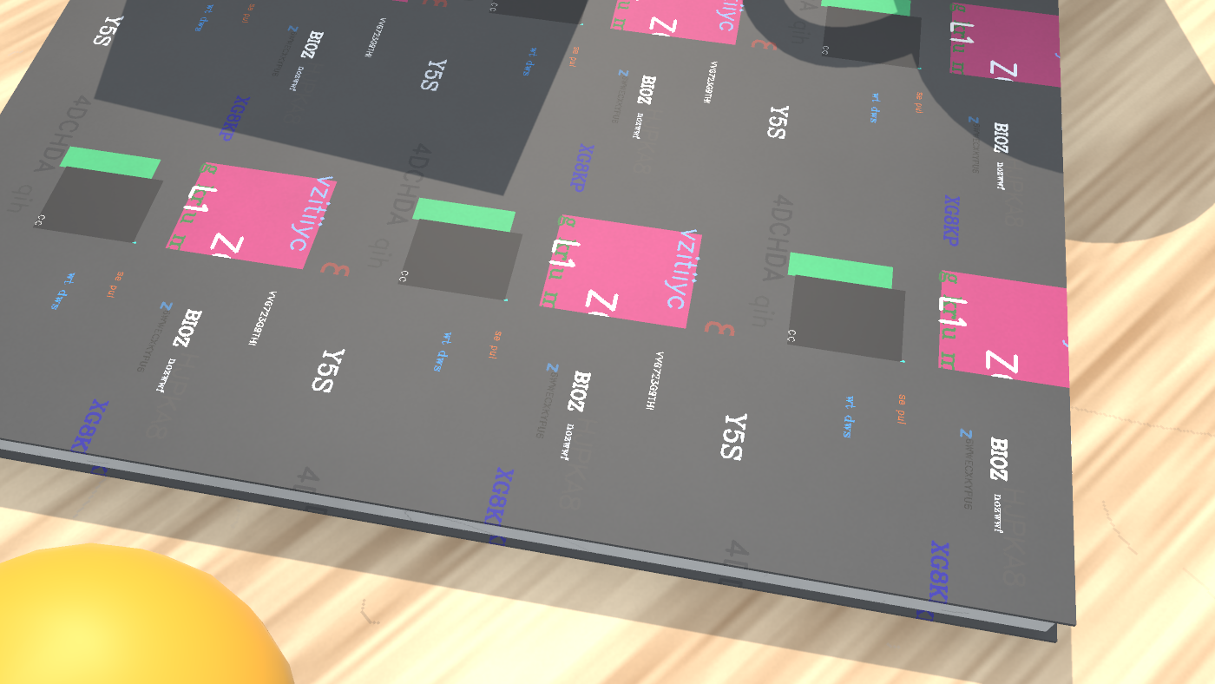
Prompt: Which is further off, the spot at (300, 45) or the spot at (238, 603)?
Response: The spot at (300, 45), by depth.

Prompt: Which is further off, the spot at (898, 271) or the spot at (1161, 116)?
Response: The spot at (1161, 116), by depth.

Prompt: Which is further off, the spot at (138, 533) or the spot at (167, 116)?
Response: The spot at (167, 116), by depth.

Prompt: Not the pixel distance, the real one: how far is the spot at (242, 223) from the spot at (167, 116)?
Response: Somewhere around 3.8 centimeters.

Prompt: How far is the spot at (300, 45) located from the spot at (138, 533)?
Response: It's about 12.1 centimeters.

